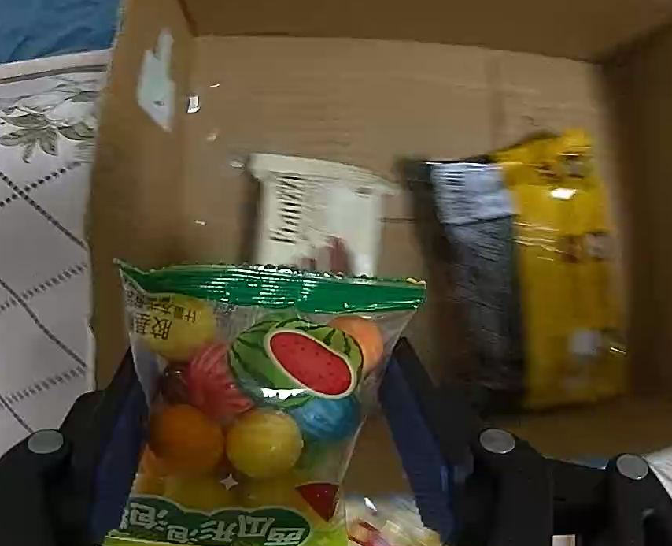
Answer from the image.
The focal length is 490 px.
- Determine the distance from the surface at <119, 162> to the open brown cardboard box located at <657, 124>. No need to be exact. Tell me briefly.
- 0.34m
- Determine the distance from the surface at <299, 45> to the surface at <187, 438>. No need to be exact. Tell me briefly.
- 0.26m
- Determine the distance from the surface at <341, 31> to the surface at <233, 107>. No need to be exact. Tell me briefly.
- 0.09m
